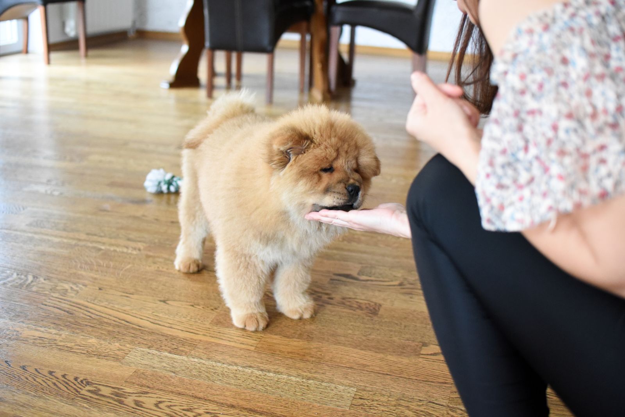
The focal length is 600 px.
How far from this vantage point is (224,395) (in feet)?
4.05

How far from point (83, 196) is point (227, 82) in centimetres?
250

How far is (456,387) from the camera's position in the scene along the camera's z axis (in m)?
0.92

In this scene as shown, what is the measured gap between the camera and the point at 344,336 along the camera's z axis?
1496 mm

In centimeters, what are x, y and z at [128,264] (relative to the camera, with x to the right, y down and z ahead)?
(-55, 17, 178)

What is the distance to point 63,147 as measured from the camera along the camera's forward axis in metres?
2.86

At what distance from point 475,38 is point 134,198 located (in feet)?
5.04

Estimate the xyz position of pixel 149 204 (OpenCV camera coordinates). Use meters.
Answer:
(-0.61, -0.01, 2.24)

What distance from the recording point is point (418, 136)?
880 millimetres

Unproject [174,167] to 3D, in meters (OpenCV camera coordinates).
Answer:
(-0.62, -0.18, 2.66)

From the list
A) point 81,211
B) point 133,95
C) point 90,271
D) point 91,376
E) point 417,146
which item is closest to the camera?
point 91,376

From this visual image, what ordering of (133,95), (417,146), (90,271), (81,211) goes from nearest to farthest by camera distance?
(90,271) → (81,211) → (417,146) → (133,95)

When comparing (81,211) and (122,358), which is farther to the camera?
(81,211)

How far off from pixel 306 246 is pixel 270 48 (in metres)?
2.69

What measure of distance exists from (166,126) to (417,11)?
5.96 feet

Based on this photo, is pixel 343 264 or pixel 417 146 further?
pixel 417 146

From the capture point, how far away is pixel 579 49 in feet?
2.19

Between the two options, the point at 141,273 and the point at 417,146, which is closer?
the point at 141,273

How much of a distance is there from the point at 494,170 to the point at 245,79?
4.33 meters

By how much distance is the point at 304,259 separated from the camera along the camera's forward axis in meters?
1.52

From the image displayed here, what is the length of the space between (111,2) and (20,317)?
5.72m

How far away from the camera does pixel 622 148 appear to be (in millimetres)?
655

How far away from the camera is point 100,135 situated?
310 cm
